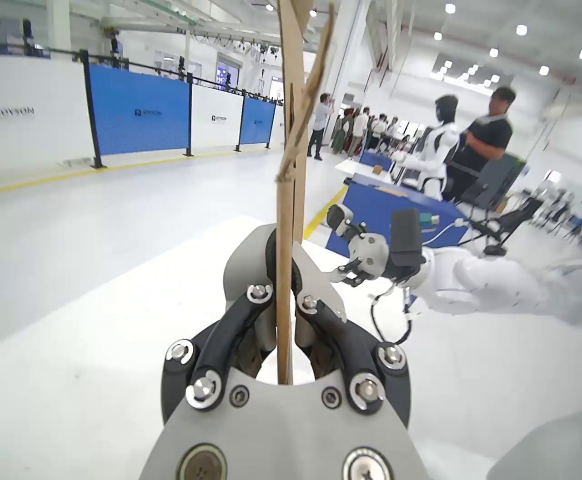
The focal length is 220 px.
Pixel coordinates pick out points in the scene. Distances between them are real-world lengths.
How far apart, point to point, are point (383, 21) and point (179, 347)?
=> 8.12 m
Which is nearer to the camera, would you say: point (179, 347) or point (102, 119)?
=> point (179, 347)
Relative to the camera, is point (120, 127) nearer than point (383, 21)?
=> yes
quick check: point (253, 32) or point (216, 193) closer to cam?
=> point (216, 193)
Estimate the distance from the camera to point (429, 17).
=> 4.39 m
